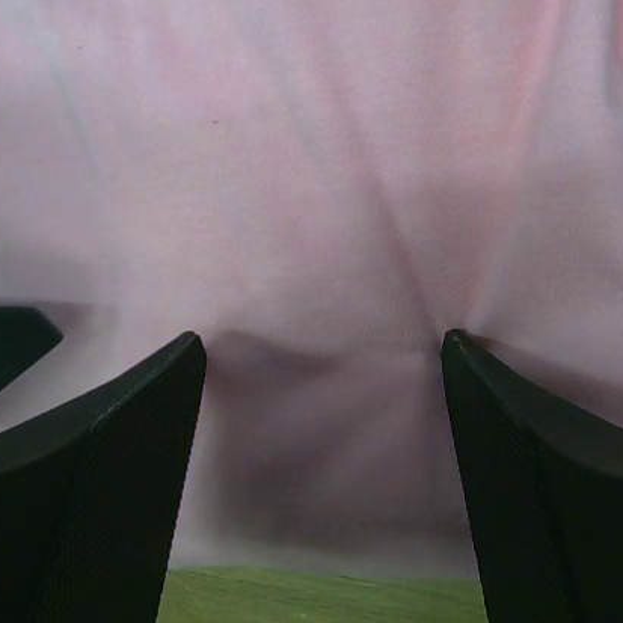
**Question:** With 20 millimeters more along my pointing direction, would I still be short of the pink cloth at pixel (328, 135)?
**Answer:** yes

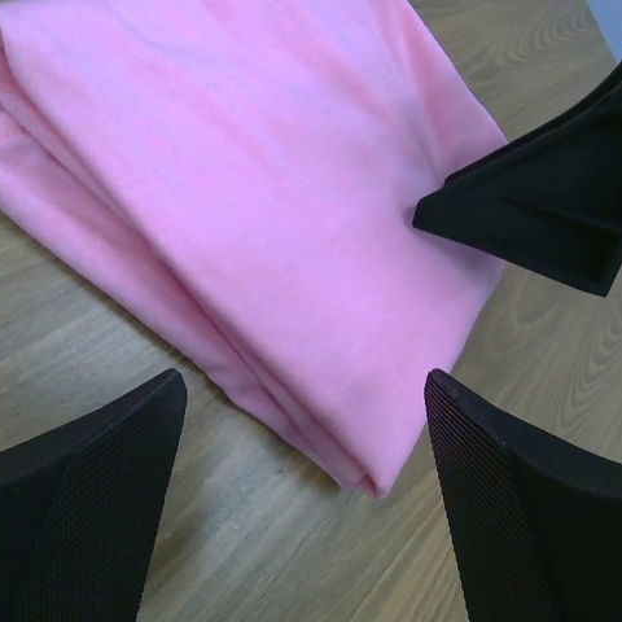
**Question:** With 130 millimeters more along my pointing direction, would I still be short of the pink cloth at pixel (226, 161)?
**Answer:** no

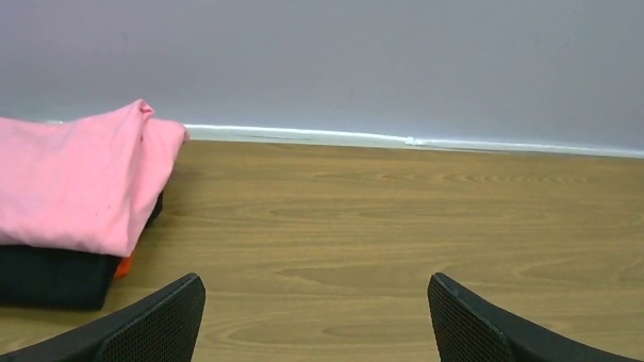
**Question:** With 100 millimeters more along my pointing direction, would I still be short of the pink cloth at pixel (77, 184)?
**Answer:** yes

